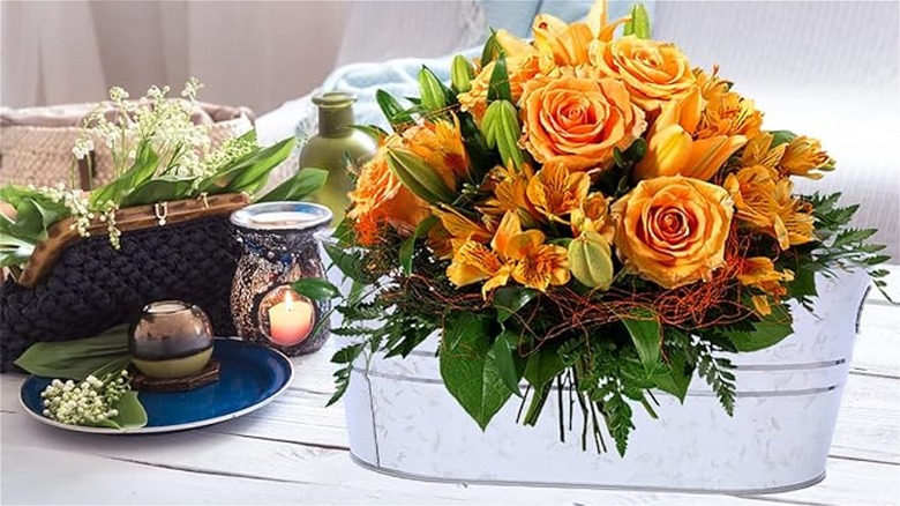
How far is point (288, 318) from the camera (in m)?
1.222
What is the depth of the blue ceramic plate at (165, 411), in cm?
111.9
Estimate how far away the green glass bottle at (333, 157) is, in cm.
138.1
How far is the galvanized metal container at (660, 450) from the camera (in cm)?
91.7
